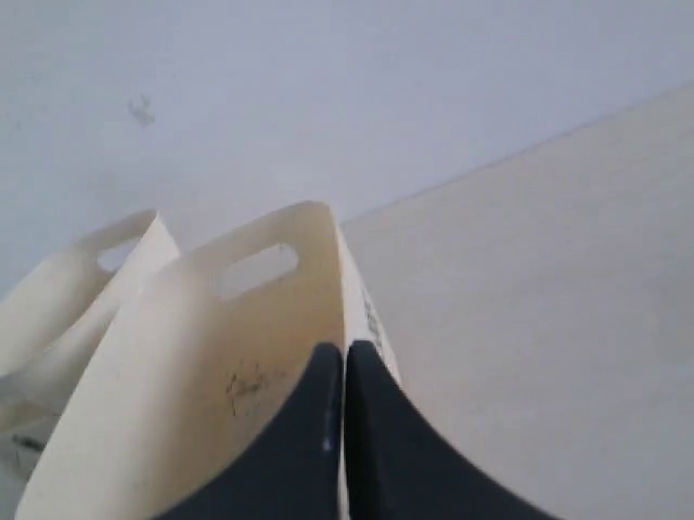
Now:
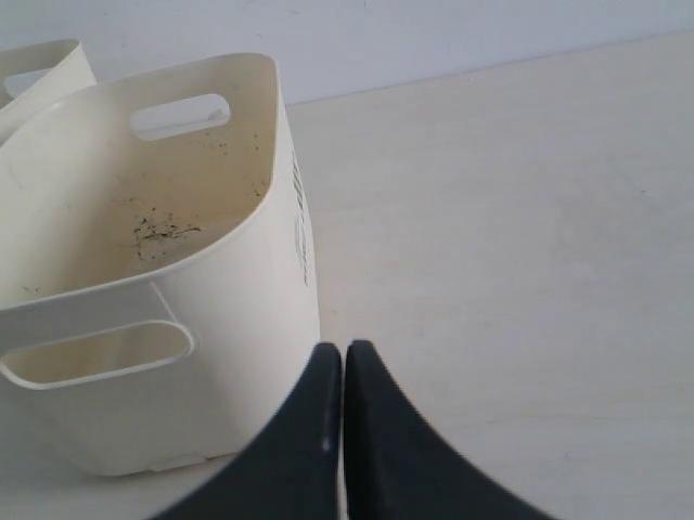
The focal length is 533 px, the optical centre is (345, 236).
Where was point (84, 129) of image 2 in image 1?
[169, 304]
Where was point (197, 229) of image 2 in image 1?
[284, 374]
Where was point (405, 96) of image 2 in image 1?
[462, 194]
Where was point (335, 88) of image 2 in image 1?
[392, 200]
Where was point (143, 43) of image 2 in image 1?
[212, 201]
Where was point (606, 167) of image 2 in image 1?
out of view
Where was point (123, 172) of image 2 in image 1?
[209, 334]
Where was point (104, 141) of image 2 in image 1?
[189, 310]
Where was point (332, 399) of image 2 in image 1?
on the gripper
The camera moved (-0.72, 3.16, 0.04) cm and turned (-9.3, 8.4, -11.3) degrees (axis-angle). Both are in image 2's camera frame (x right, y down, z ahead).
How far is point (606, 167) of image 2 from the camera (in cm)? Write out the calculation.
In image 1: out of view, so can't triangulate
Depth by eye ≈ 43.8 cm
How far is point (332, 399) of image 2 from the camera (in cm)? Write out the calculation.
In image 1: it moves with the camera, so can't triangulate
Depth by eye ≈ 9.1 cm
